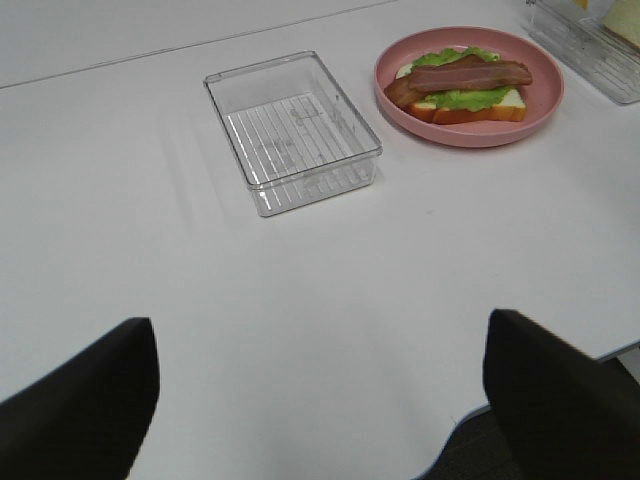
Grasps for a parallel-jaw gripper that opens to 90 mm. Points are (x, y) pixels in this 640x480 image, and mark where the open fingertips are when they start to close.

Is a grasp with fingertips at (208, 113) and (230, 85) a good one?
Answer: No

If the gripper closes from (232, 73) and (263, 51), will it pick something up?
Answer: No

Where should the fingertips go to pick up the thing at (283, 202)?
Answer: [[328, 135], [385, 140]]

